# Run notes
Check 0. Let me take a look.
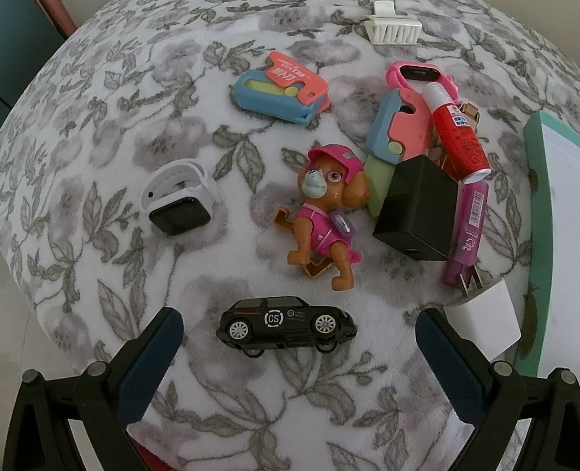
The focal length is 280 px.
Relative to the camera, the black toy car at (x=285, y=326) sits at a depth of 13 cm.
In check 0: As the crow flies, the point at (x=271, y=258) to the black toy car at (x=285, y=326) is 5 cm.
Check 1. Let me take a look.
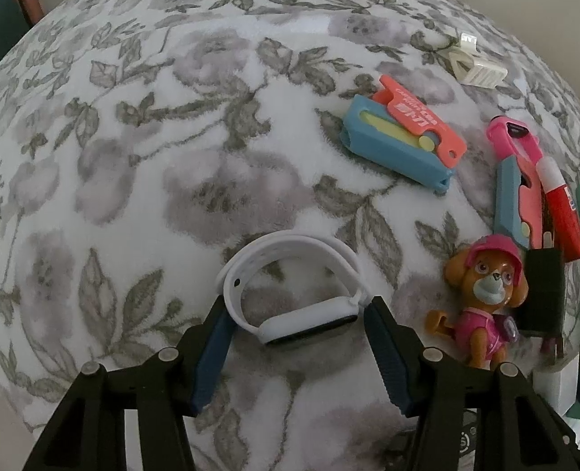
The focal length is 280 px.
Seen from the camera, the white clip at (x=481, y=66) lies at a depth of 16 cm.
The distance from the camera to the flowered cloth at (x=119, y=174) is 14 cm.
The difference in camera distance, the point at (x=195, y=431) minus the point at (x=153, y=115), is -5 cm.
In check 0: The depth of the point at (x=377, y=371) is 15 cm.
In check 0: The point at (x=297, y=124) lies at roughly 20 cm from the camera.
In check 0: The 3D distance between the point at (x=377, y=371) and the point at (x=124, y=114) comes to 32 cm.
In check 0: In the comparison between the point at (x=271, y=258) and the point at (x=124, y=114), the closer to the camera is the point at (x=271, y=258).
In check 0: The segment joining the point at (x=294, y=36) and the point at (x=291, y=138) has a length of 14 cm.
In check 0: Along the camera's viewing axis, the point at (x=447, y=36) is 21 cm out.
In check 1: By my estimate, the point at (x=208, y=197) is 14 cm from the camera.
